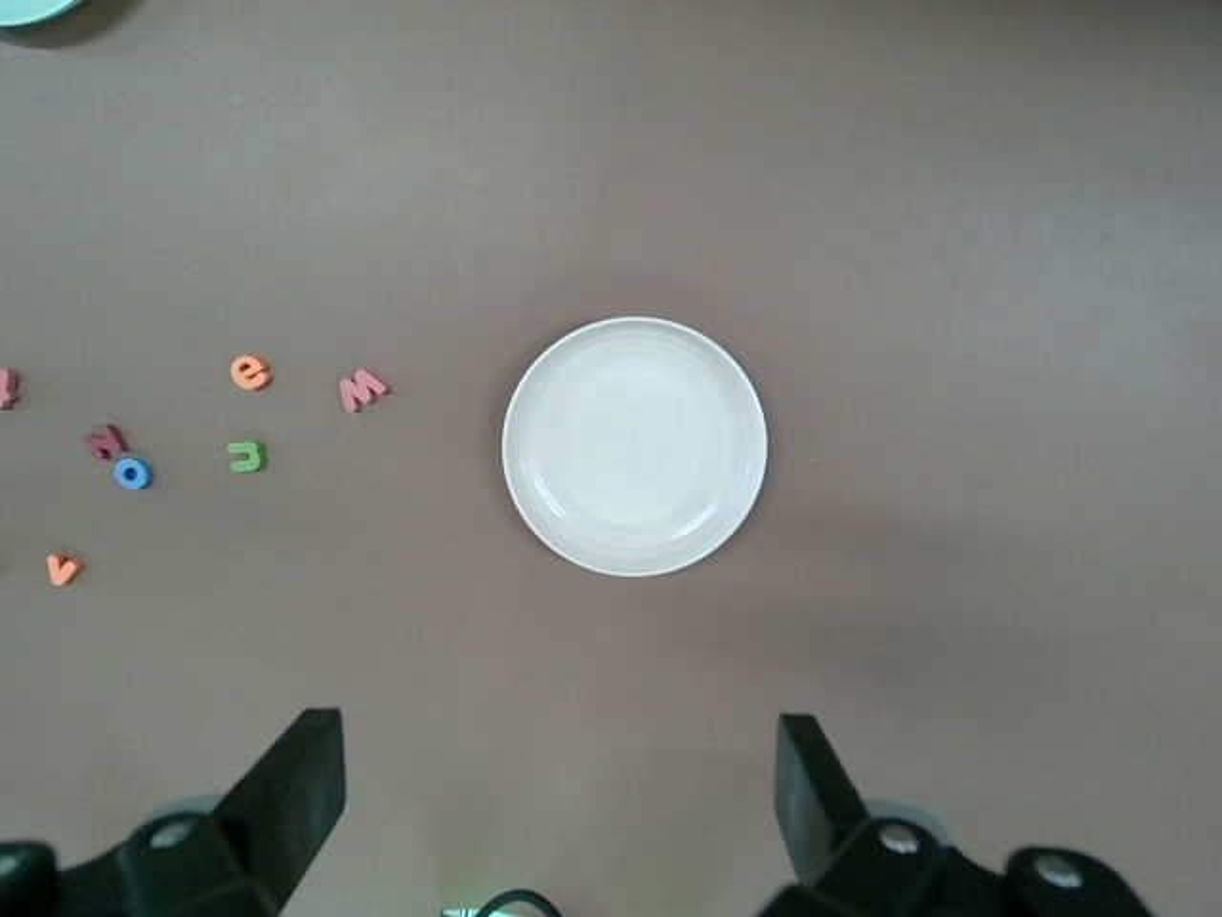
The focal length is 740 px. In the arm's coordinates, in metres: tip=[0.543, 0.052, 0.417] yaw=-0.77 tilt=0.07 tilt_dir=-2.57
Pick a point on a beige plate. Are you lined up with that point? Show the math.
Beige plate: at (636, 446)
Spot straight below the gripper: (605, 439)
Error right in the picture ≈ 0.025 m
Error up in the picture ≈ -0.005 m
Picture right, in the arm's axes = (cos(yaw), sin(yaw)) = (cos(-0.77), sin(-0.77)) = (0.718, -0.696)
Picture up, in the arm's axes = (-sin(yaw), cos(yaw)) = (0.696, 0.718)
Move = error right · picture right + error up · picture up = 0.025 · (0.718, -0.696) + (-0.005) · (0.696, 0.718) = (0.014, -0.021) m
Target = tip + move = (0.543, 0.052) + (0.014, -0.021) = (0.557, 0.031) m
Distance to move = √(0.014² + (-0.021)²) = 0.025 m
Lined up (within 0.02 m)? 0.025 ≥ 0.02, so no
